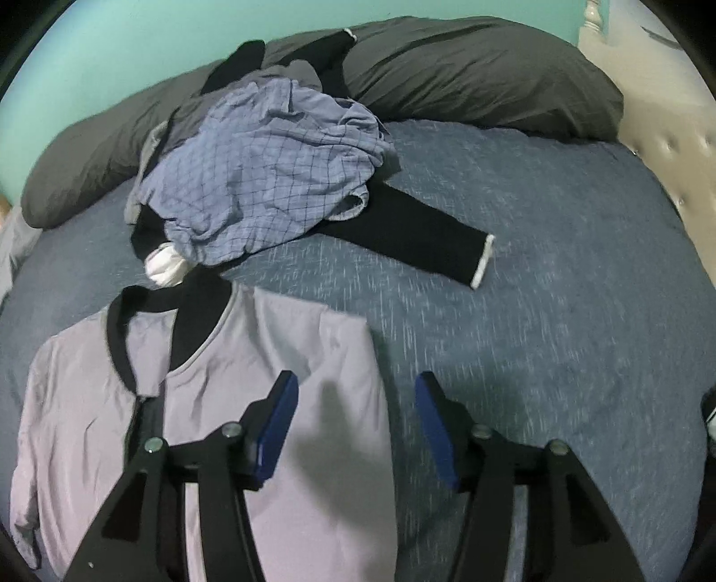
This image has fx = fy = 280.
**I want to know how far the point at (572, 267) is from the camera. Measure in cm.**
24.2 cm from the camera.

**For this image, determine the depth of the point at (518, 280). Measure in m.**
It's 0.241 m away.

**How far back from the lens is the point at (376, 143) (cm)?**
Somewhere near 29.9 cm.

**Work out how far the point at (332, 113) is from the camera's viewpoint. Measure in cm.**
That's 28.4 cm.

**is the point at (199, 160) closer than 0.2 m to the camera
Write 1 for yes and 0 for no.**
0

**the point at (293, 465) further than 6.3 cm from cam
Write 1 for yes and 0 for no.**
1

